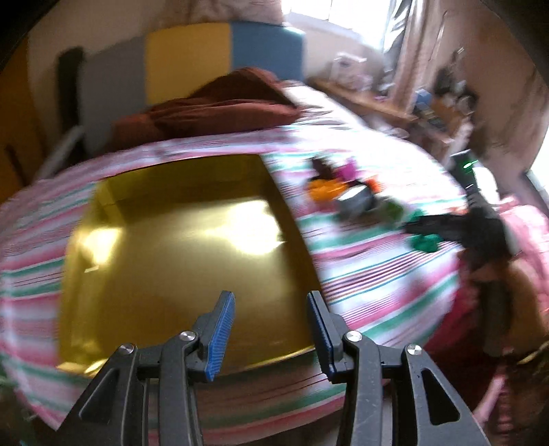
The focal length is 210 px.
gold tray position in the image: (178,240)
